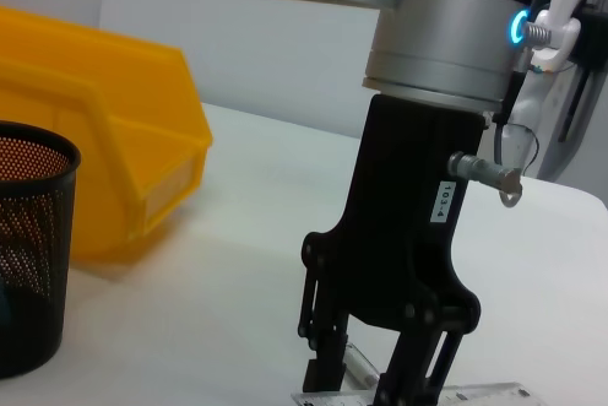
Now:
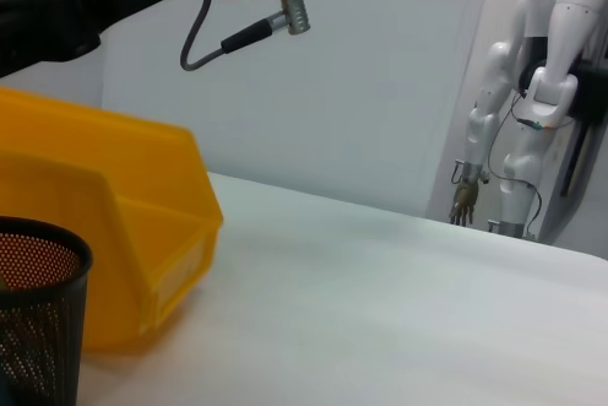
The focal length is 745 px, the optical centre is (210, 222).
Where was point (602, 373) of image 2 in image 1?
[573, 293]
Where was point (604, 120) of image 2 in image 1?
[606, 66]
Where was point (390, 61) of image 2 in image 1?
out of view
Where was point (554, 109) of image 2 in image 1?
[555, 53]
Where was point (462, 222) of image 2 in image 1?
hidden
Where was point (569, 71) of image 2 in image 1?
[572, 15]
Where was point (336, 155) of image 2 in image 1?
[330, 87]
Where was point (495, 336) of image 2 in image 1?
[473, 258]
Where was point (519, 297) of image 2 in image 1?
[500, 224]
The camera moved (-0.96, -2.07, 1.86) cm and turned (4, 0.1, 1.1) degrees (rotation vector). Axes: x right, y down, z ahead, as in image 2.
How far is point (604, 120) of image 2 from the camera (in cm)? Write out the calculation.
In image 1: (606, 66)
Lens distortion: small
With the camera's turn undone = (606, 66) rotated by (-4, -0.1, -1.1) degrees = (597, 112)
Disparity in y = 112 − 120 = -8 px, too small to triangulate
Depth ≈ 183.4 cm
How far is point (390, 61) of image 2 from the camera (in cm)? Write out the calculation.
In image 1: out of view, so can't triangulate
Depth ≈ 79.1 cm
